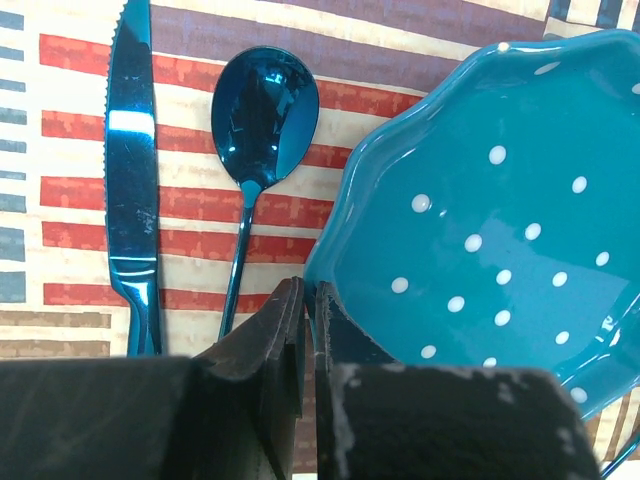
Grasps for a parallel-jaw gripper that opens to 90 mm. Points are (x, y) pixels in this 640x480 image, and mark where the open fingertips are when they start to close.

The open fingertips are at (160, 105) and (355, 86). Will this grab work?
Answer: Yes

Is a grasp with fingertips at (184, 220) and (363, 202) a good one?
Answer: No

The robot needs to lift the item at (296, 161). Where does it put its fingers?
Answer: [[182, 123], [341, 131]]

